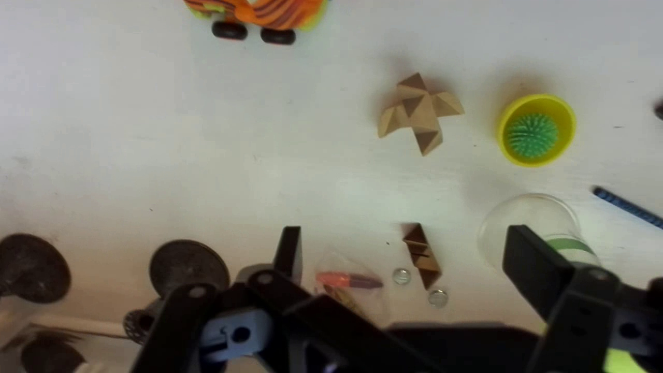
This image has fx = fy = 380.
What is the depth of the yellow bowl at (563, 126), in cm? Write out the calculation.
Actual size ≈ 6.0 cm
Edge pixels: (536, 94), (536, 166)
Size in the image = 166 - 94 = 72 px
Depth = focal length * actual size / size in the image = 380 * 6.0 / 72 = 31.7 cm
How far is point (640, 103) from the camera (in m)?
0.32
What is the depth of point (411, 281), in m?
0.41
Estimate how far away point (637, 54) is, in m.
0.31
